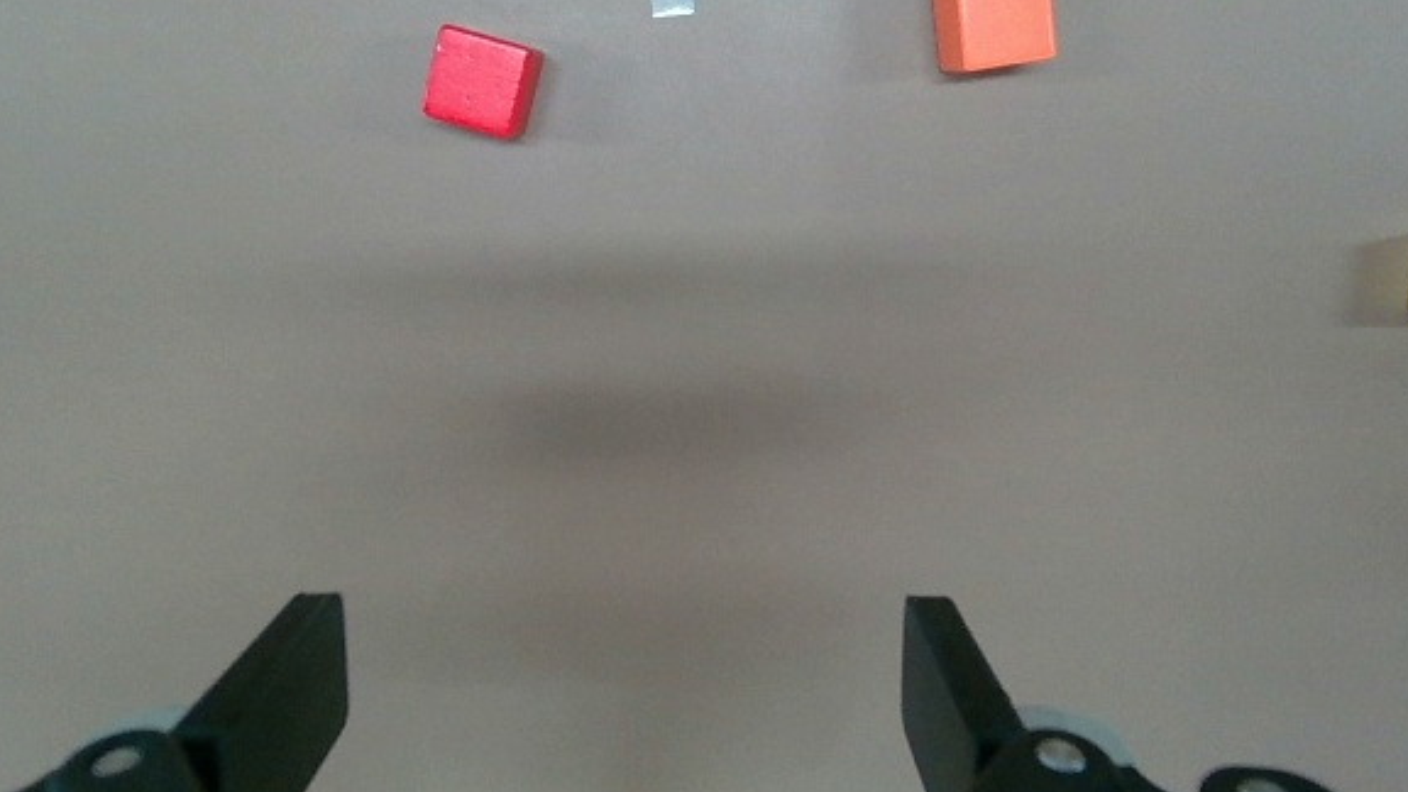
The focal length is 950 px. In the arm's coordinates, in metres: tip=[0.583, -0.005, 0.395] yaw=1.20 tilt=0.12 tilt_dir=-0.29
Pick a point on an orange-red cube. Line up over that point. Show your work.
Orange-red cube: at (991, 20)
Spot straight below the gripper: (662, 225)
Error right in the picture ≈ 0.178 m
Error up in the picture ≈ 0.112 m
Picture right, in the arm's axes = (cos(yaw), sin(yaw)) = (cos(1.20), sin(1.20)) = (0.362, 0.932)
Picture up, in the arm's axes = (-sin(yaw), cos(yaw)) = (-0.932, 0.362)
Move = error right × picture right + error up × picture up = 0.178 × (0.362, 0.932) + 0.112 × (-0.932, 0.362) = (-0.040, 0.206) m
New position = tip + move = (0.583, -0.005) + (-0.040, 0.206) = (0.543, 0.201) m
Distance to move = √((-0.040)² + 0.206²) = 0.210 m
Lined up to begin with (within 0.02 m)? 0.210 ≥ 0.02, so no
